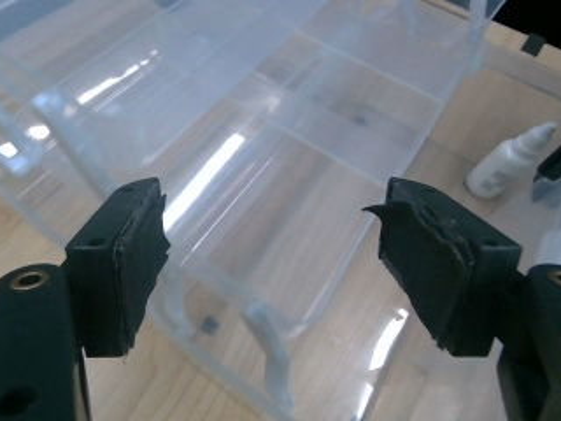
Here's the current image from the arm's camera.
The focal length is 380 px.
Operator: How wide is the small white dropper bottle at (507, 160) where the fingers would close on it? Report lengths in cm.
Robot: 3.1 cm
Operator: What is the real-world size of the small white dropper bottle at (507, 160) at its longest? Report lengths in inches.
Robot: 3.5 in
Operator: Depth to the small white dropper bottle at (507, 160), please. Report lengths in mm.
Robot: 312 mm
